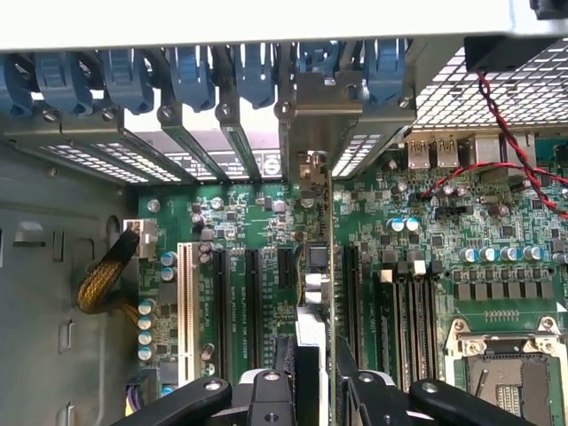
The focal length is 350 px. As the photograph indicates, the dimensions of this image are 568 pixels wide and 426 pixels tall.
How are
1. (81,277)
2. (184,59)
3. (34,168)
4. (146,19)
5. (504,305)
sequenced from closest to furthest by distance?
(146,19) → (184,59) → (34,168) → (81,277) → (504,305)

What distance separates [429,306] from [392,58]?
6.48 inches

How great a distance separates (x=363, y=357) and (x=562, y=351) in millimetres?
124

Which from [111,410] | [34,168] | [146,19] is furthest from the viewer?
[111,410]

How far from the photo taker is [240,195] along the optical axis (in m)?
0.229

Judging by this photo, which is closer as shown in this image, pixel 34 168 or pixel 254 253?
pixel 34 168

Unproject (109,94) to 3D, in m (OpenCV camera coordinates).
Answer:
(-0.054, -0.038, 0.109)

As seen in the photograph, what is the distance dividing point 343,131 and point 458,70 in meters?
0.048

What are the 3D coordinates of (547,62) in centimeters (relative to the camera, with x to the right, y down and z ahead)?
(9.5, -5.6, 12.4)

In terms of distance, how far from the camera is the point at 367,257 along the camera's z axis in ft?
0.733

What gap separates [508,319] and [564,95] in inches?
5.41

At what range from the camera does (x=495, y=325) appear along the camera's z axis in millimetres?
219

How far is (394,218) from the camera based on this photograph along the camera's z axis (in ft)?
0.739

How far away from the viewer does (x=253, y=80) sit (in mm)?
107

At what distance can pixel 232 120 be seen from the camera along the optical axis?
0.398 ft

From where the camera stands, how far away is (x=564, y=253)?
0.221m

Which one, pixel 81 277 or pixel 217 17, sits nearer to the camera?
pixel 217 17

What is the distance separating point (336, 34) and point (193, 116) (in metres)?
0.062

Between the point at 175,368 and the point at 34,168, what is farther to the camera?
the point at 175,368

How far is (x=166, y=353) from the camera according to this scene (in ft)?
0.721

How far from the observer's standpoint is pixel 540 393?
0.703 ft

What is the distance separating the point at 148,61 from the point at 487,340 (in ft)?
0.782

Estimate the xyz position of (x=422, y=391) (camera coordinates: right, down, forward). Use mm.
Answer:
(39, 49, 97)
